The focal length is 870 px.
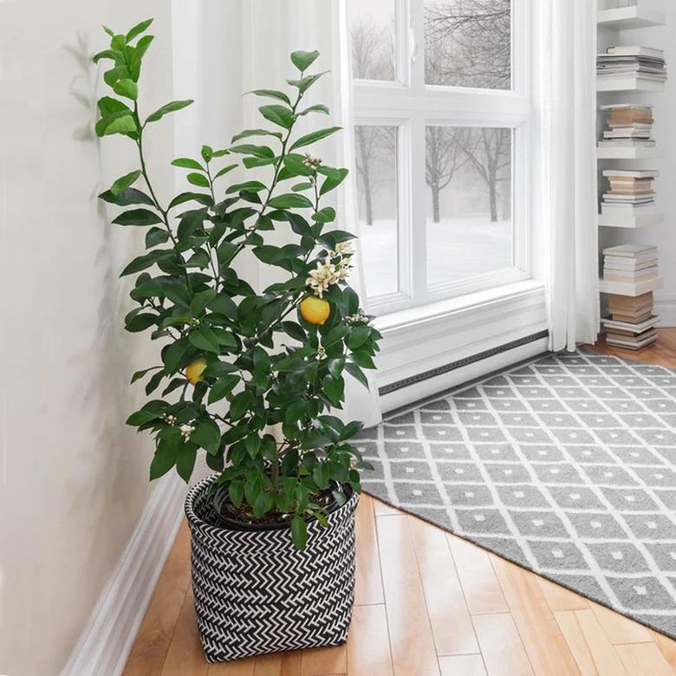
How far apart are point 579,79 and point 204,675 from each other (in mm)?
3074

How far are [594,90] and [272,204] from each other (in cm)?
270

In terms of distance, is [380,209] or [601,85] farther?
[601,85]

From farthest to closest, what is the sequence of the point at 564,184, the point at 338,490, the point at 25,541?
the point at 564,184 > the point at 338,490 > the point at 25,541

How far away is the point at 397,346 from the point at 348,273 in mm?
1646

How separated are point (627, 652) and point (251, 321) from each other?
3.21ft

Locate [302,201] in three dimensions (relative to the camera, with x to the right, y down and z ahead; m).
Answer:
(-0.07, -0.26, 1.63)

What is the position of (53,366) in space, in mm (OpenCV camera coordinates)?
(-451, 45, 1375)

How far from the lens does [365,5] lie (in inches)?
125

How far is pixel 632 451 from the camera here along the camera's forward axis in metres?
2.79

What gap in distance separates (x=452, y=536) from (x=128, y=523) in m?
0.84

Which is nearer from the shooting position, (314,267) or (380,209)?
(314,267)

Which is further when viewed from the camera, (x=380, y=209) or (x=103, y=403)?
(x=380, y=209)

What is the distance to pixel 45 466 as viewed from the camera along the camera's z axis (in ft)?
4.39

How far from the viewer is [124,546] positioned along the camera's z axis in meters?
1.83

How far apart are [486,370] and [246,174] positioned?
1505 mm

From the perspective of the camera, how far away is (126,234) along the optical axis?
1838 millimetres

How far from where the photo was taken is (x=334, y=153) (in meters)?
2.66

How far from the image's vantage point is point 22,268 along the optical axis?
4.06 feet

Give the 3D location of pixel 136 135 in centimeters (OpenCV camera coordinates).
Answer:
(-36, -37, 157)

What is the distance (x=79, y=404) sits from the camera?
1513mm

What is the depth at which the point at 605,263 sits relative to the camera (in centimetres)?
414

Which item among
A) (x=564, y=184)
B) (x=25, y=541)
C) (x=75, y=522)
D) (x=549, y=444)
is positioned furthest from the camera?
(x=564, y=184)
